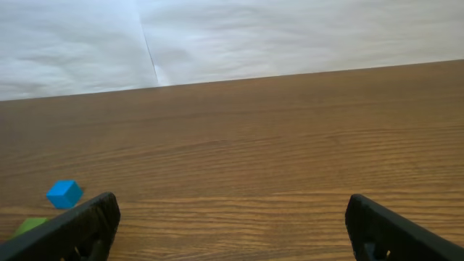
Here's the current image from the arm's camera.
> What's the fingertip-to-target distance if the target is the blue cube?
(A) 0.311 m
(B) 0.478 m
(A) 0.311 m
